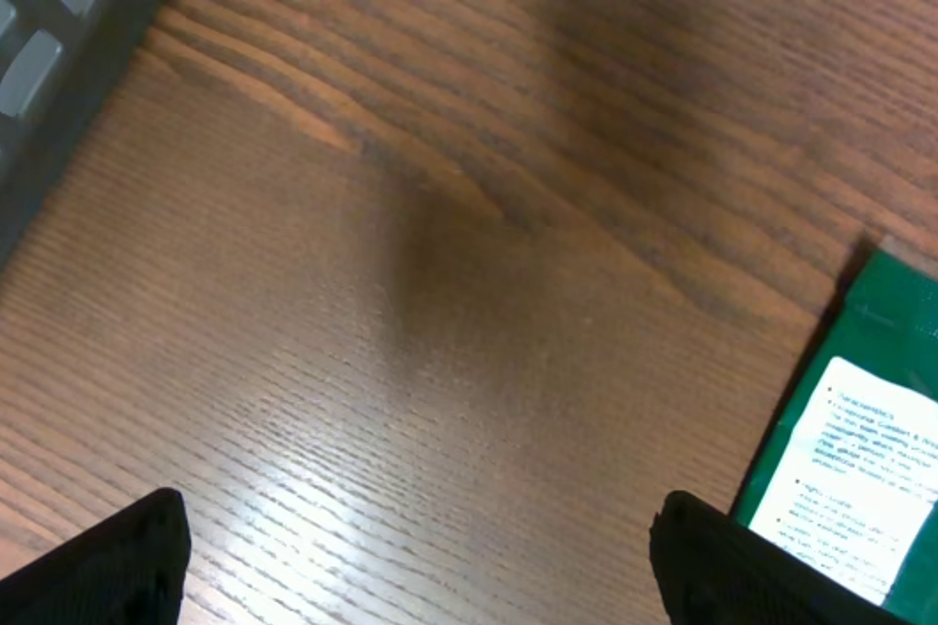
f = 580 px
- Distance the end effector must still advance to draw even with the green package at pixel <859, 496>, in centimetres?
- Approx. 8.4 centimetres.
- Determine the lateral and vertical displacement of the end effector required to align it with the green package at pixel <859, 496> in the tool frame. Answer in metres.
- 0.158 metres to the right, 0.073 metres down.
